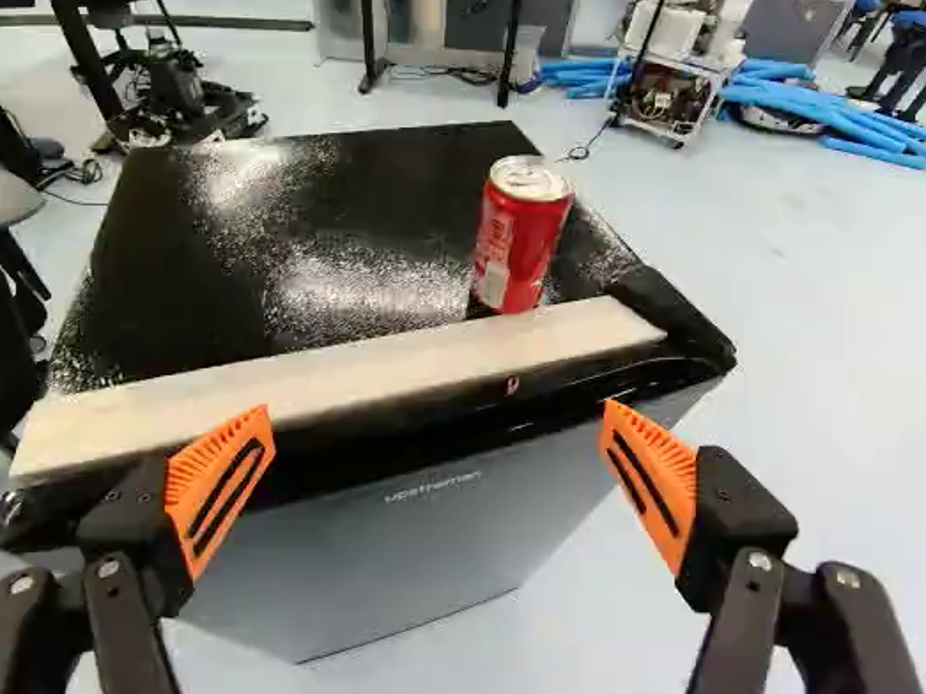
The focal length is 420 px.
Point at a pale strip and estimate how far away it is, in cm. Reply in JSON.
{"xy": [75, 432], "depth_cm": 24.0}
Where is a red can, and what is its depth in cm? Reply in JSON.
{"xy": [528, 199], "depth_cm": 25.6}
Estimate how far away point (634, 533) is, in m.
0.963
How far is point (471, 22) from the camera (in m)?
2.779
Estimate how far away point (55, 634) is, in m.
0.101
